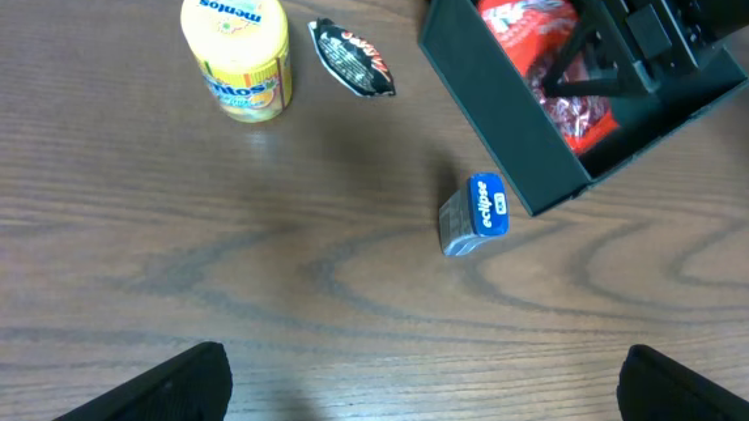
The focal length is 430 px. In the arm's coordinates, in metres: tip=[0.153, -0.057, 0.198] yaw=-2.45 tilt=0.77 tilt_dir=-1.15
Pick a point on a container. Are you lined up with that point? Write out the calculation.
Container: pixel (233, 18)
Where the gripper would land, going straight down: (342, 346)
Gap right in the picture: about -0.078 m
Gap up in the picture: about 0.174 m
Picture right, in the arm's axes = (cos(yaw), sin(yaw)) = (cos(-2.45), sin(-2.45)) = (-0.770, -0.638)
Picture up, in the arm's axes = (-sin(yaw), cos(yaw)) = (0.638, -0.770)
Move = gap right * picture right + gap up * picture up = -0.078 * (-0.770, -0.638) + 0.174 * (0.638, -0.770) = (0.171, -0.084) m
Goal = tip + move = (0.153, -0.057) + (0.171, -0.084) = (0.324, -0.141) m
Length of the move = sqrt(0.171^2 + (-0.084)^2) = 0.191 m
Lined up (within 0.02 m)? 0.191 >= 0.02, so no
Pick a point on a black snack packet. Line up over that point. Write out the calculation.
Black snack packet: pixel (349, 56)
Where the gripper would land, going straight down: (342, 346)
Gap right in the picture: about -0.010 m
Gap up in the picture: about 0.216 m
Picture right, in the arm's axes = (cos(yaw), sin(yaw)) = (cos(-2.45), sin(-2.45)) = (-0.770, -0.638)
Picture up, in the arm's axes = (-sin(yaw), cos(yaw)) = (0.638, -0.770)
Move = gap right * picture right + gap up * picture up = -0.010 * (-0.770, -0.638) + 0.216 * (0.638, -0.770) = (0.146, -0.160) m
Goal = tip + move = (0.153, -0.057) + (0.146, -0.160) = (0.299, -0.217) m
Length of the move = sqrt(0.146^2 + (-0.160)^2) = 0.217 m
Lined up before the move (within 0.02 m)? 0.217 >= 0.02, so no
